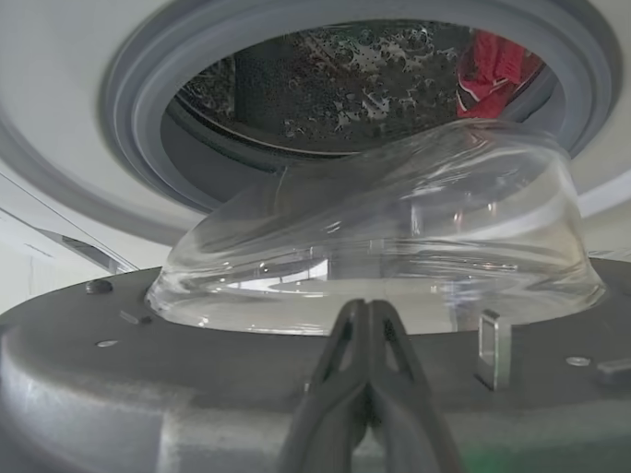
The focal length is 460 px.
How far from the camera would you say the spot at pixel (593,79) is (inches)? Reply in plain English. The camera sees the spot at pixel (593,79) at a depth of 9.5 in.
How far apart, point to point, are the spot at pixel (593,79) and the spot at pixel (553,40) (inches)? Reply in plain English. In the real scene, the spot at pixel (593,79) and the spot at pixel (553,40) are separated by 1.7 in, point to point.
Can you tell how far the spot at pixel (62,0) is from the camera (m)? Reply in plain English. From the lens, the spot at pixel (62,0) is about 0.204 m away.
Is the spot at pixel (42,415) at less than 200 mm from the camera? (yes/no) Yes
